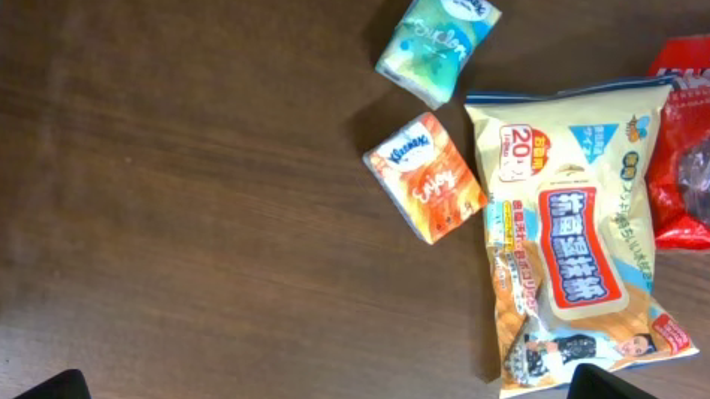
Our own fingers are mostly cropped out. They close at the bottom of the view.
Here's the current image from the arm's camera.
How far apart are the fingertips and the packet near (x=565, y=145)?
approx. 29.1 centimetres

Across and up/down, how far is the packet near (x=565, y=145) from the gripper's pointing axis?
15.6 centimetres right; 2.4 centimetres down

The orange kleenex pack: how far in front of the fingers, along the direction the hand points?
approx. 23.3 centimetres

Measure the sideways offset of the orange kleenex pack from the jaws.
5.7 centimetres right

